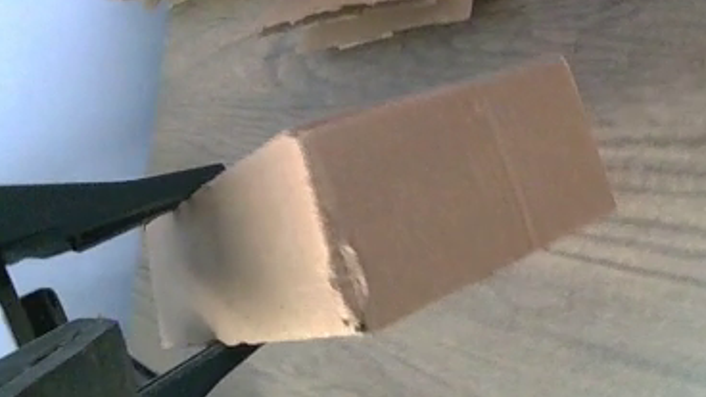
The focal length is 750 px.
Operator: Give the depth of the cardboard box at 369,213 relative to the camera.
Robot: 18.0 centimeters
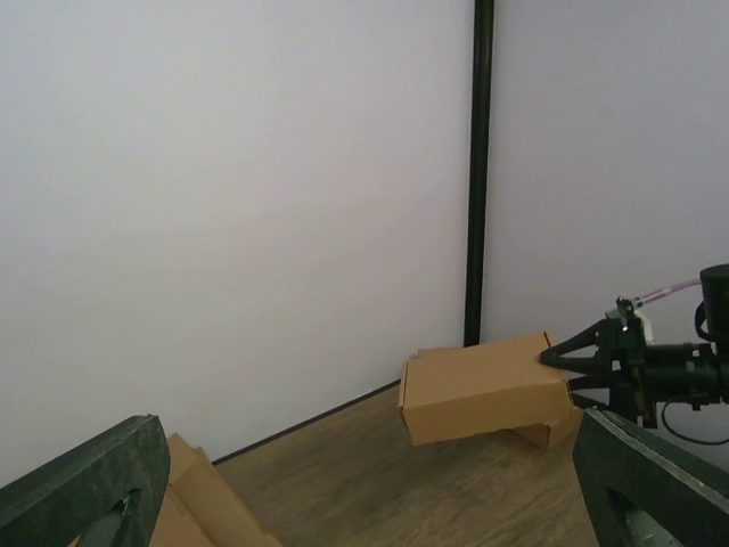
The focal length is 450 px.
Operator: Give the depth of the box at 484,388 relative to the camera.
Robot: 48.3 centimeters
